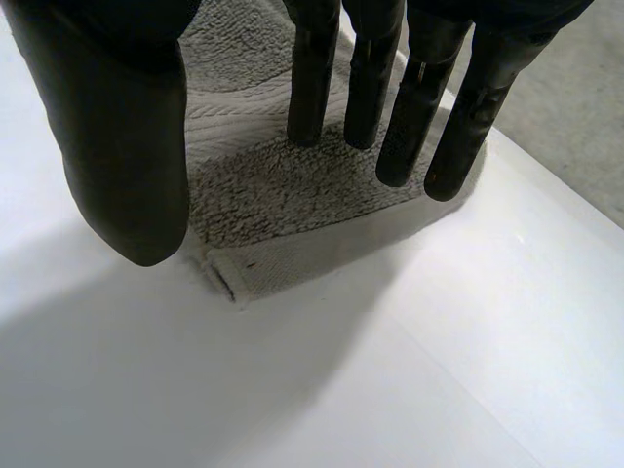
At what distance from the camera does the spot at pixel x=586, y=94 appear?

52.6 centimeters

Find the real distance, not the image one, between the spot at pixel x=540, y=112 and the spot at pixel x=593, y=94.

6.4 centimeters

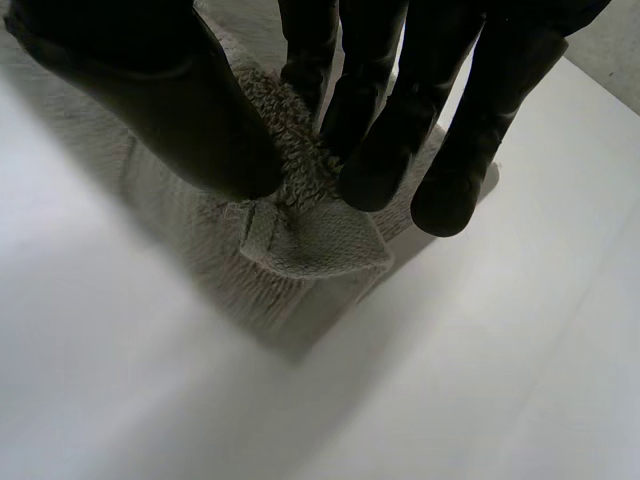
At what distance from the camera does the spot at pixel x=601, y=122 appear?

52.7 centimeters

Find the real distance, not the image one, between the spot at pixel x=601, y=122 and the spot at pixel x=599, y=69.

11.3 centimeters

